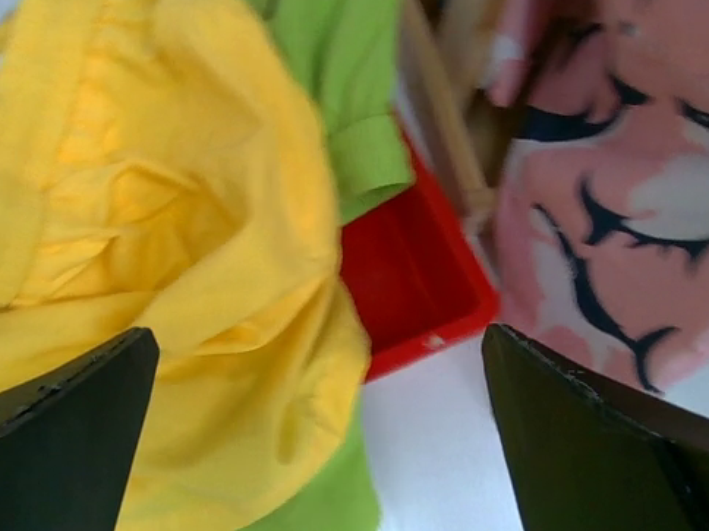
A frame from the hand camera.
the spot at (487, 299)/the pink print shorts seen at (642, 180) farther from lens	The spot at (487, 299).
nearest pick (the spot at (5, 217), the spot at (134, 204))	The spot at (5, 217).
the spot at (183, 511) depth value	27.6 cm.
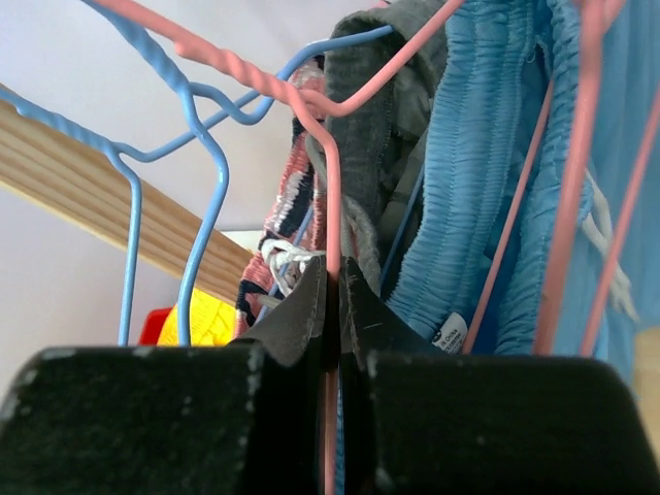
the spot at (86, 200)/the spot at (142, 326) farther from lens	The spot at (142, 326).
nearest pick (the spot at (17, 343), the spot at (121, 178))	The spot at (121, 178).
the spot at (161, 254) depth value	27.7 cm.
